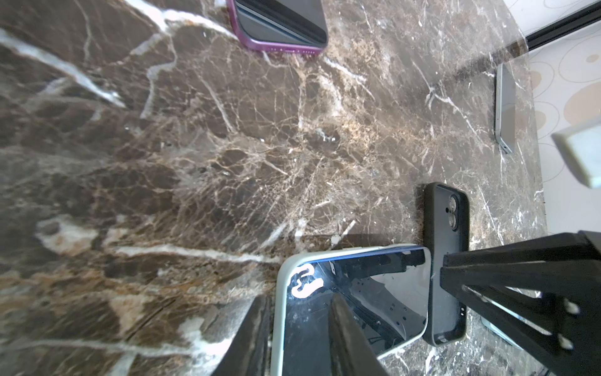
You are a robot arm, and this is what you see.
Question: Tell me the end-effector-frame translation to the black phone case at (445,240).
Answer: 16.4 cm right; 6.5 cm down; 11.9 cm forward

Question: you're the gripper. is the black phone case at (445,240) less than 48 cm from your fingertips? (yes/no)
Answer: yes

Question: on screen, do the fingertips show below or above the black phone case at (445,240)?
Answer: below

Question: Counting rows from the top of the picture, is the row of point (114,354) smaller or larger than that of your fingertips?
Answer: larger

